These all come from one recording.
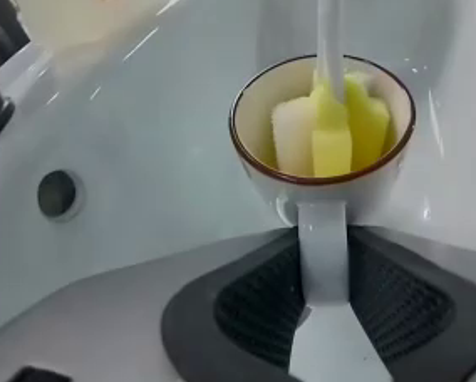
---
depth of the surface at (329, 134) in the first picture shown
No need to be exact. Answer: ~4 inches
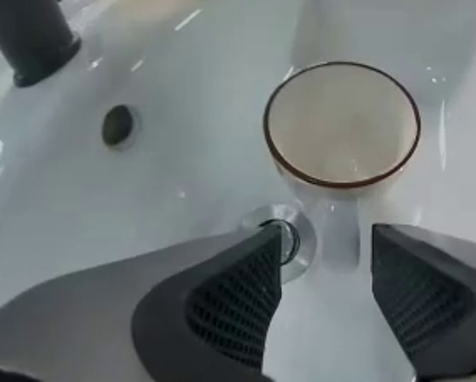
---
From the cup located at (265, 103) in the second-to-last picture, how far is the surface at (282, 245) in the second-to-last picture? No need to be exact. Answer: ~3 inches
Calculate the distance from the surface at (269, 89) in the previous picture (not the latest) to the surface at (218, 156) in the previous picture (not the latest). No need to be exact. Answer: ~4 inches
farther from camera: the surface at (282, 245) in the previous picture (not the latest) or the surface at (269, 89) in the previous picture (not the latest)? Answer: The surface at (269, 89) in the previous picture (not the latest)
